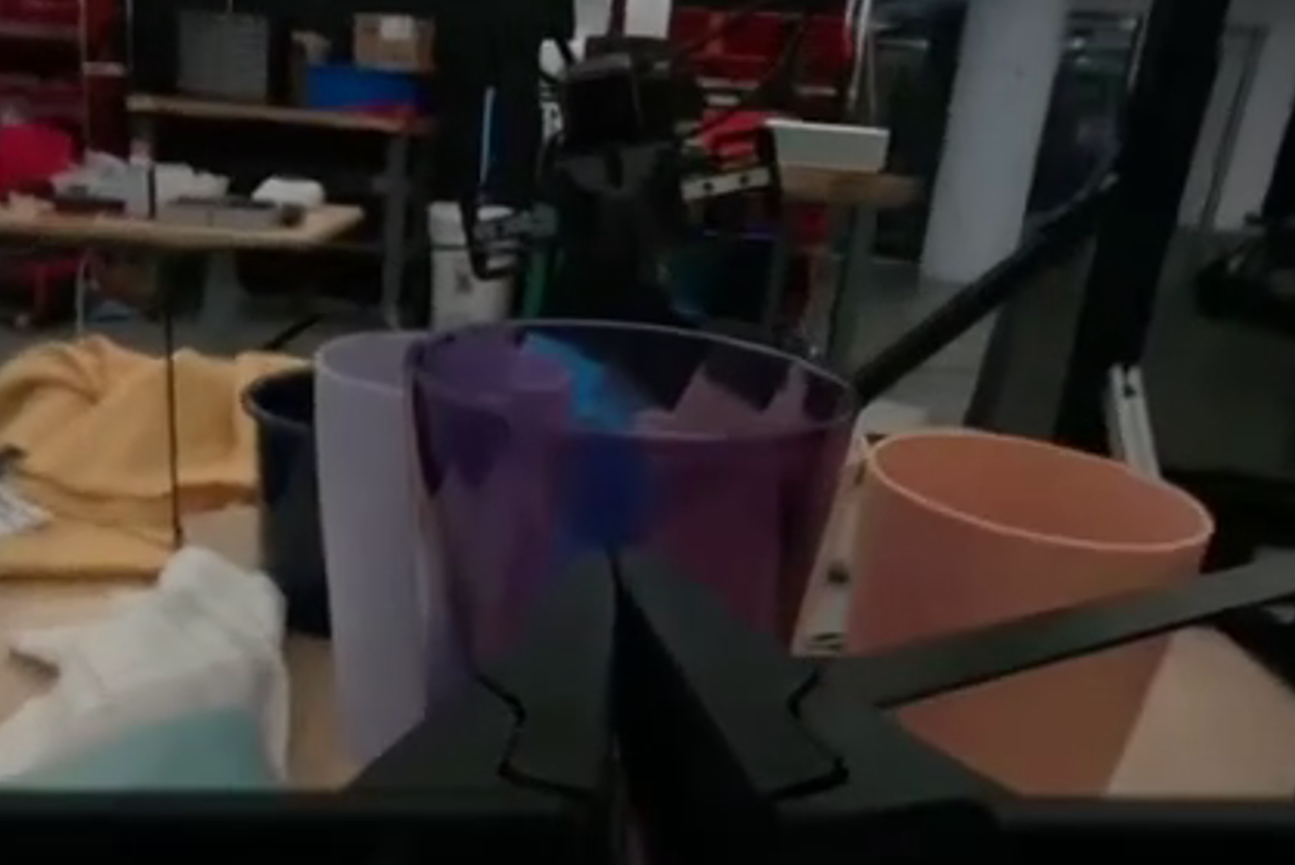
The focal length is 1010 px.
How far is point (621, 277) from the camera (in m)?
0.574
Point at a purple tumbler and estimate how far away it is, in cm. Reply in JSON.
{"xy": [642, 438], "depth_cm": 17.5}
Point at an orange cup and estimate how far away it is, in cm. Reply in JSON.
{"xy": [1002, 565], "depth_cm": 22.5}
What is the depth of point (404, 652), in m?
0.311
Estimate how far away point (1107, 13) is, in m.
5.283
